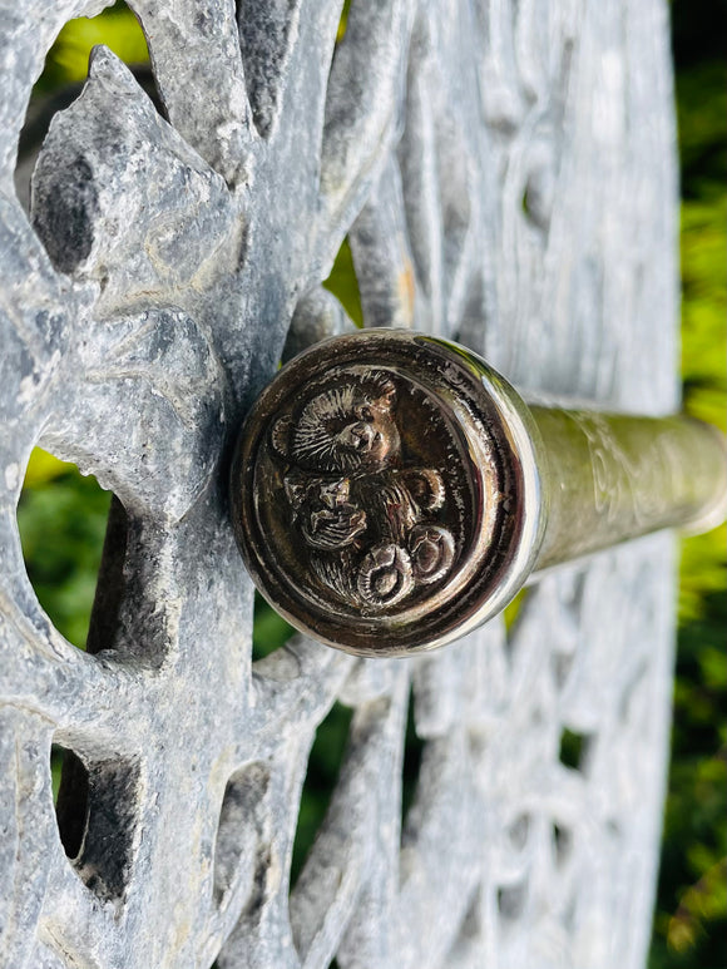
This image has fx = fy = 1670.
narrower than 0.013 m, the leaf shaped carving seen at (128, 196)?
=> No.
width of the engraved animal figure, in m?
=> 0.019 m.
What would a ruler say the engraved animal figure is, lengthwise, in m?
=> 0.028 m.
